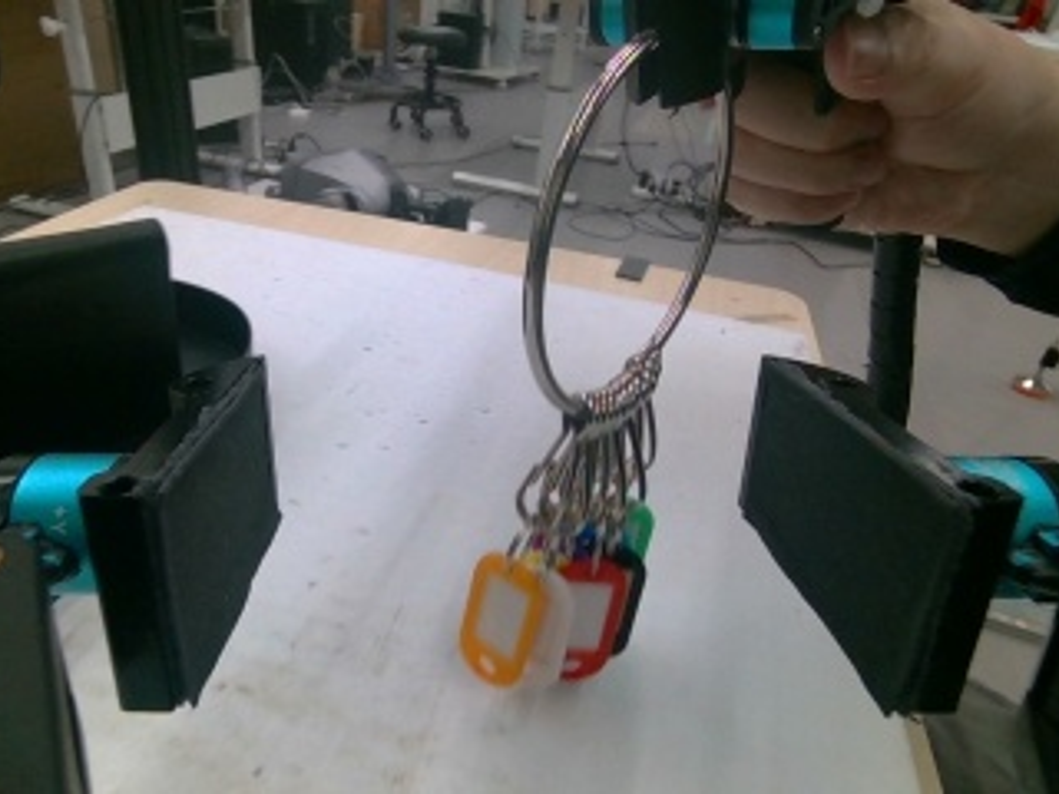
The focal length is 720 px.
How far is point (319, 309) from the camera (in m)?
0.440
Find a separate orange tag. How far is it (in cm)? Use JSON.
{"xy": [507, 603], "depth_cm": 19.8}
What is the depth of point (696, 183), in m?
2.889
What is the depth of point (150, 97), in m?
1.245
